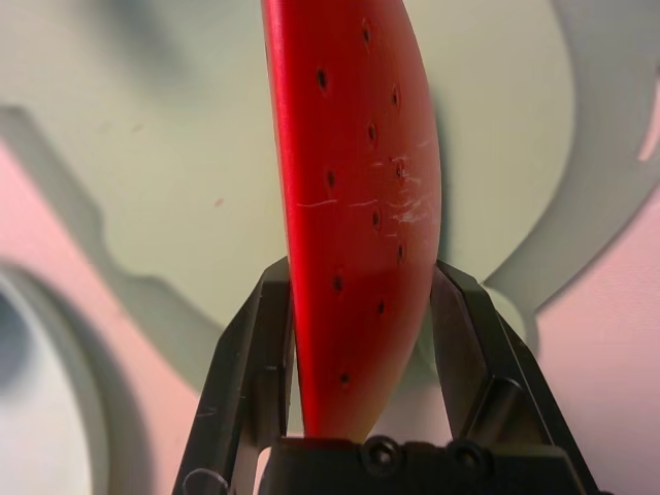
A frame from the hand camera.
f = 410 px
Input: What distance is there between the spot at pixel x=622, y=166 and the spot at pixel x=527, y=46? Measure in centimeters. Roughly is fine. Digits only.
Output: 5
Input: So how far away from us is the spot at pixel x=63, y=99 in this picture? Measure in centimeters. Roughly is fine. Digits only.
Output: 20
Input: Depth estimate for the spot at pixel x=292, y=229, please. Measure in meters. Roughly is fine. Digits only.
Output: 0.07
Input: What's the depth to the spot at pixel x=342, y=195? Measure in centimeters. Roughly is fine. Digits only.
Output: 8
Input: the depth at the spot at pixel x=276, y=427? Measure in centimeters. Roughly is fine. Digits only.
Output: 8
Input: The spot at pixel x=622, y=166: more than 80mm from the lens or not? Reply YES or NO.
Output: YES
